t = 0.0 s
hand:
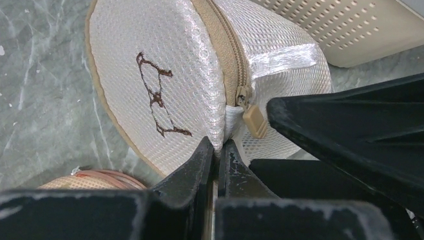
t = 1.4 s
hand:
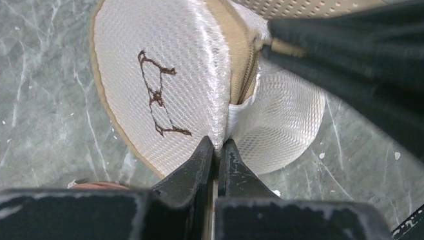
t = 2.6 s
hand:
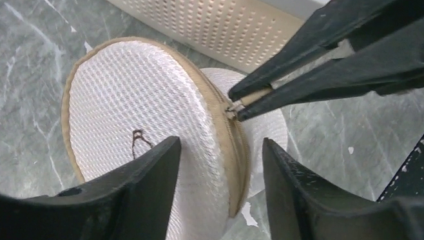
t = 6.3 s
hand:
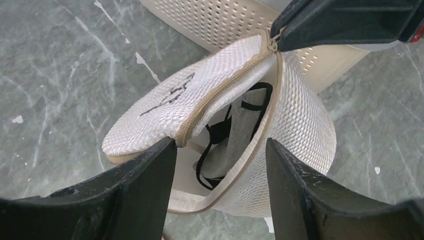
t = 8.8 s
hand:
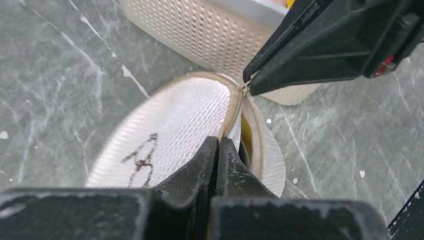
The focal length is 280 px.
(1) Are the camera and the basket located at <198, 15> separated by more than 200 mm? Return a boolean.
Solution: True
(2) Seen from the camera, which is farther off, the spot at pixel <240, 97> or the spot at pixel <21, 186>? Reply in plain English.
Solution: Between the spot at pixel <240, 97> and the spot at pixel <21, 186>, the one lying at greater depth is the spot at pixel <21, 186>.
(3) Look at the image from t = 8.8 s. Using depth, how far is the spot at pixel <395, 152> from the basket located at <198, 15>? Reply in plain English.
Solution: The distance from the spot at pixel <395, 152> to the basket located at <198, 15> is 364 mm.
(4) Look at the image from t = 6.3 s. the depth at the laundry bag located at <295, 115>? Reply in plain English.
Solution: Along the camera's viewing axis, the laundry bag located at <295, 115> is 185 mm out.
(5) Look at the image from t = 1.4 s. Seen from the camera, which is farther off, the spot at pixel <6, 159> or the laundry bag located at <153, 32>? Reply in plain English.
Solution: Comparing the spot at pixel <6, 159> with the laundry bag located at <153, 32>, the object at greater depth is the spot at pixel <6, 159>.
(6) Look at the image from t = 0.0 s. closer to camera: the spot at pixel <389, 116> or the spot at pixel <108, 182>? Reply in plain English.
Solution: Comparing how far the spot at pixel <389, 116> and the spot at pixel <108, 182> are from the camera, the nearer is the spot at pixel <389, 116>.
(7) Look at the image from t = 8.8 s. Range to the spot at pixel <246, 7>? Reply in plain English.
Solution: The spot at pixel <246, 7> appears at a camera distance of 266 mm.
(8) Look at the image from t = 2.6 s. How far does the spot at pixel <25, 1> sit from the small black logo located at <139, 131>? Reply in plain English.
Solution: The distance of the small black logo located at <139, 131> from the spot at pixel <25, 1> is about 337 mm.
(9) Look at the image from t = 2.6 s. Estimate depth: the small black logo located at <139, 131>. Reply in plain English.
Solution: From the look of it, the small black logo located at <139, 131> is 168 mm from the camera.
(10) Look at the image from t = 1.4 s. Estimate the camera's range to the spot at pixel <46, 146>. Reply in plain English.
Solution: Seen from the camera, the spot at pixel <46, 146> lies at a depth of 323 mm.
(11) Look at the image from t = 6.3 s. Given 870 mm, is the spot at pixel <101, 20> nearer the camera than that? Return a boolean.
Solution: True
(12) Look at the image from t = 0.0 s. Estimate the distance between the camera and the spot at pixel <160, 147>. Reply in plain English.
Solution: The z-distance from the camera to the spot at pixel <160, 147> is 182 mm.
